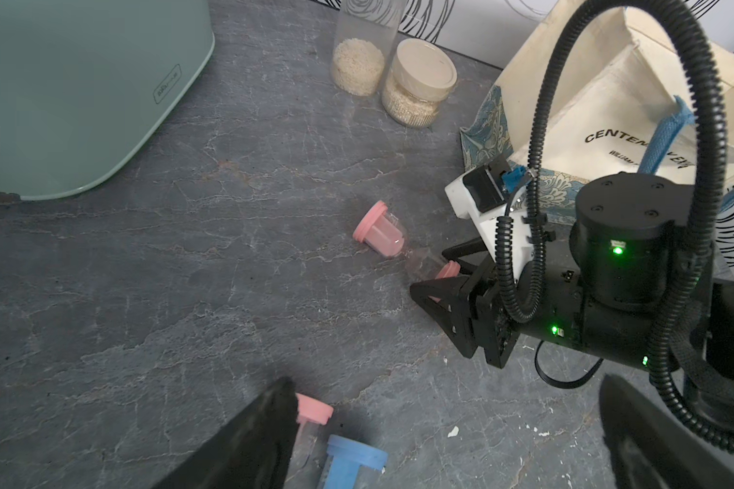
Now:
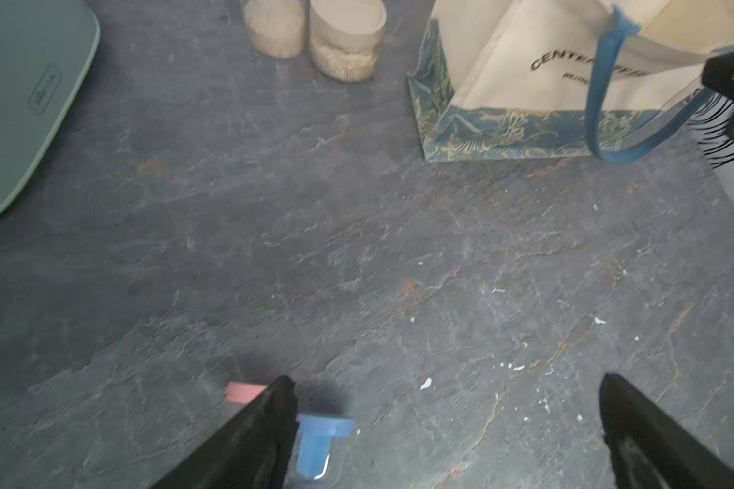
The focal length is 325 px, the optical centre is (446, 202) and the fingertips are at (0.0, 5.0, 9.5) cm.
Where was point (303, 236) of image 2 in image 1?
[354, 257]
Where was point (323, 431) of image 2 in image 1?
[354, 456]
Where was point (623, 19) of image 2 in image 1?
[685, 108]
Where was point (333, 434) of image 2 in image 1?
[362, 462]
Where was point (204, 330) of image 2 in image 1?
[252, 331]
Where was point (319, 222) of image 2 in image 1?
[369, 246]
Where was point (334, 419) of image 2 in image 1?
[366, 445]
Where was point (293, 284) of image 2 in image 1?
[340, 302]
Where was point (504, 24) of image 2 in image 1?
[577, 98]
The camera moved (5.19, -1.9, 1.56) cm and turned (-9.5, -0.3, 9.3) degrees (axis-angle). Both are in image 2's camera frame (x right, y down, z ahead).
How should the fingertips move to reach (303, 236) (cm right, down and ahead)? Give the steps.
Match in image 1: (354, 257)
Lens distortion: small
With the camera's turn undone = (354, 257) rotated by (9.5, 0.3, -9.3) degrees = (363, 216)
Disparity in x = 363 − 303 = 60 px
Pixels from centre = 363 − 446 = -83 px
Depth = (focal length × move right − pixels from centre × move ahead) ÷ disparity = (325 × 5.19 − (-83) × 1.56) ÷ 60 = (1686.75 − (-129.48)) ÷ 60 = 1816.23 ÷ 60 = 30.3 cm
Right of the camera ≈ -13.4 cm
Down from the camera ≈ 2.9 cm
From the fingertips = (right, down, depth) − fingertips = (-13.4, 2.9, 30.3) − (0.0, 5.0, 9.5) = (-13.4, -2.1, 20.8) cm
Between the fingers? no
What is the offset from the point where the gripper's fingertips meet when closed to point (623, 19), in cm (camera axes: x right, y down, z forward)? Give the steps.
Match in image 1: (685, 108)
Lens distortion: small
With the camera's turn undone = (685, 108) rotated by (9.5, 0.3, -9.3) degrees = (682, 4)
Disparity in x = 682 − 623 = 59 px
Pixels from centre = 682 − 446 = 236 px
Depth = (focal length × move right − pixels from centre × move ahead) ÷ disparity = (325 × 5.19 − 236 × 1.56) ÷ 59 = (1686.75 − 368.16) ÷ 59 = 1318.59 ÷ 59 = 22.3 cm
Right of the camera ≈ 12.1 cm
Down from the camera ≈ -11.8 cm
From the fingertips = (right, down, depth) − fingertips = (12.1, -11.8, 22.3) − (0.0, 5.0, 9.5) = (12.1, -16.8, 12.8) cm
Between the fingers? no
